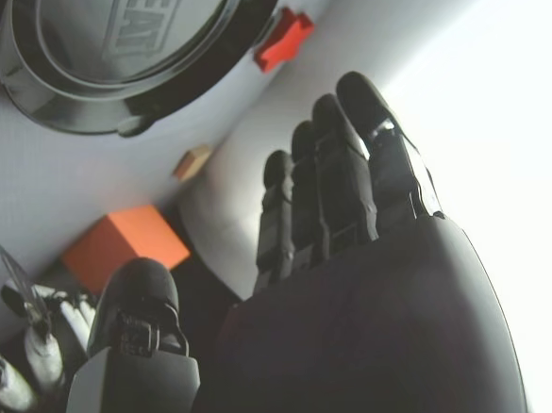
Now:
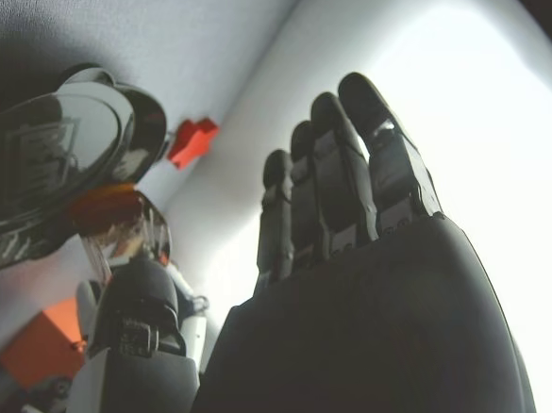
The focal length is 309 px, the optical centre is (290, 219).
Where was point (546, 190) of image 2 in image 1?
out of view
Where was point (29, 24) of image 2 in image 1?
out of view
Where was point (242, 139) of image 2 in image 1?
[331, 50]
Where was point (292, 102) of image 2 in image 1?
[401, 5]
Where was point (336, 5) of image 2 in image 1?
out of view
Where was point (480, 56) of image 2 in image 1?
out of view
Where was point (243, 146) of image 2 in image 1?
[330, 60]
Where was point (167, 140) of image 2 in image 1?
[272, 17]
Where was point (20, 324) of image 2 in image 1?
[85, 225]
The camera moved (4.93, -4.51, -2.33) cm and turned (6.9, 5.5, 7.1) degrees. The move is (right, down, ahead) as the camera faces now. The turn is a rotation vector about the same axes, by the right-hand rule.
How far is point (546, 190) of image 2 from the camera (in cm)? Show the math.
In image 1: out of view, so can't triangulate
Depth ≈ 32.9 cm
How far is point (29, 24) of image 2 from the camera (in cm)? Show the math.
In image 1: out of view, so can't triangulate
Depth ≈ 12.5 cm
